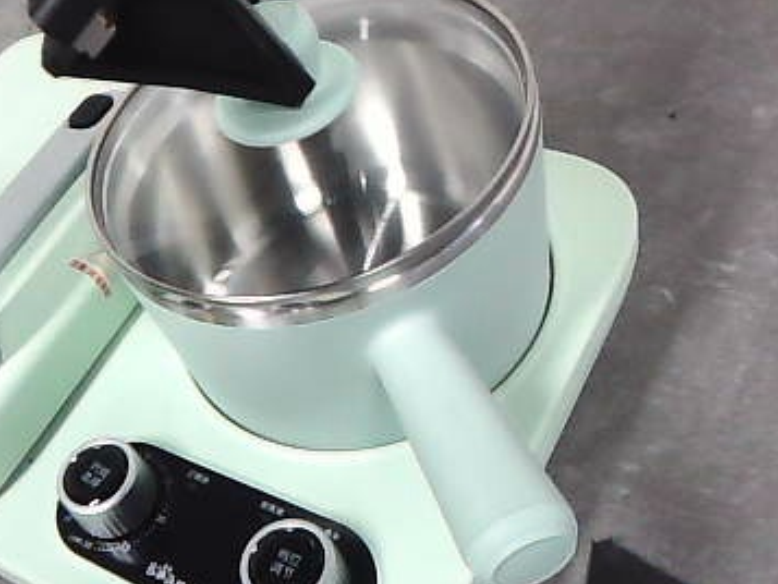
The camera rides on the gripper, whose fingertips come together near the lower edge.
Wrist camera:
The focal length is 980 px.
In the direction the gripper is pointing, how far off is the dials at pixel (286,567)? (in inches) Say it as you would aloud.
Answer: Seven inches.
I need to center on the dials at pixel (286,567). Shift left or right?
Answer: Right.
